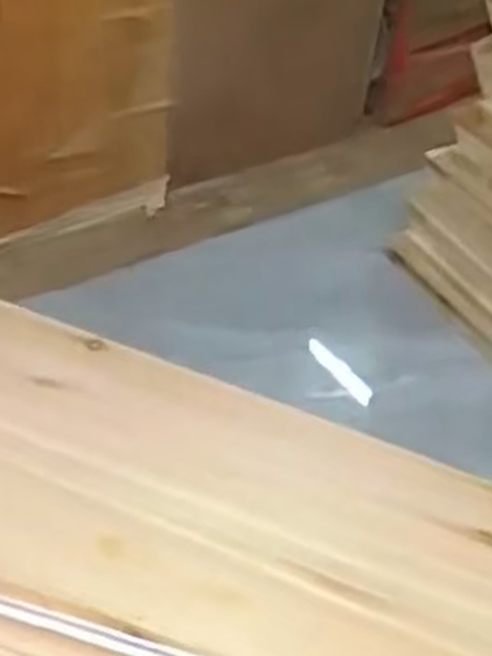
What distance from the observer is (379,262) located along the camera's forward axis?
0.720 metres

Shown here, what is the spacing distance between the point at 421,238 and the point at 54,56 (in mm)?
264

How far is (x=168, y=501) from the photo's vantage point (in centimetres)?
45.0

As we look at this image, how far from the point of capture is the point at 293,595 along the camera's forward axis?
413 mm

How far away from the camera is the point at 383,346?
26.03 inches

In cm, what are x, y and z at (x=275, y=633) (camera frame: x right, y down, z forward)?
(1.2, 12.5, 39.1)

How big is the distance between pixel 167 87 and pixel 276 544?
14.80 inches

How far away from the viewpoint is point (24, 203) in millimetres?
690

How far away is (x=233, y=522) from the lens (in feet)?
1.465

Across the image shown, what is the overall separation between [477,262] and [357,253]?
0.107m

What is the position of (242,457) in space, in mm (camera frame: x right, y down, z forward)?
(-2, 65, 488)

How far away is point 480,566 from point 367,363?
216 mm

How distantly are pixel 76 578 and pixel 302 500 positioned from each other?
0.119 metres

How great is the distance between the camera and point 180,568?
41.6cm

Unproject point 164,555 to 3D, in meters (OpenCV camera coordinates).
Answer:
(-0.036, 0.100, 0.422)

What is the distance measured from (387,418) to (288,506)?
18.4 centimetres

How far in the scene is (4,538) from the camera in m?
0.420

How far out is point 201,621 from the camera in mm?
390
